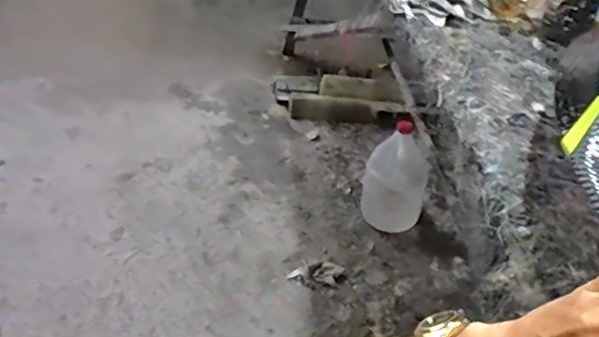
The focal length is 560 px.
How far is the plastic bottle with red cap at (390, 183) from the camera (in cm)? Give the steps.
Edge pixels: (406, 120), (384, 231)
Physical span ~ 30.6 cm
Span in pixels = sqrt((406 - 384)**2 + (231 - 120)**2) = 113 px
Distance = focal length * physical span / span in pixels = 560 * 30.6 / 113 = 151.6 cm
